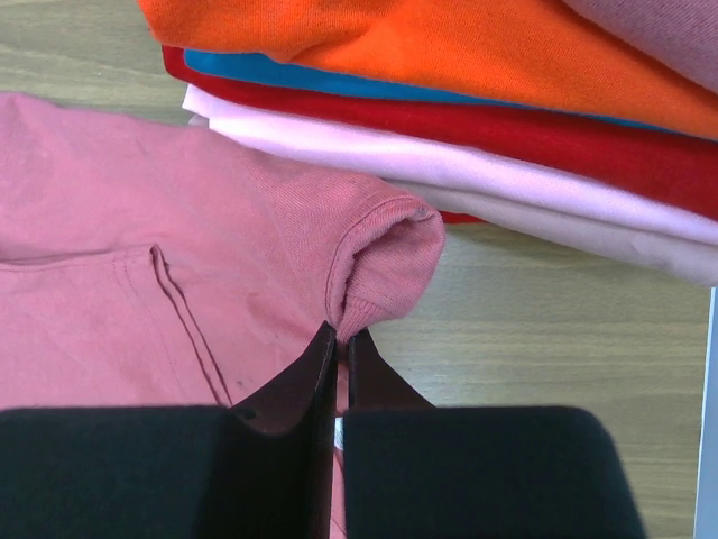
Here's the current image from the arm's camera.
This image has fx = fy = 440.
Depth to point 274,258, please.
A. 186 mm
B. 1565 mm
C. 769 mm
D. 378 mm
A
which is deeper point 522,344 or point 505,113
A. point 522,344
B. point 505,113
A
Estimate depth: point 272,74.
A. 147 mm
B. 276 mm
A
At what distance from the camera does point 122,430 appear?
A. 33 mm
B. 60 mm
A
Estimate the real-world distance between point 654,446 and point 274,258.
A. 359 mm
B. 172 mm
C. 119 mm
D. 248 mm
D
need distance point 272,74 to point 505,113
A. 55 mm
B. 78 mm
B
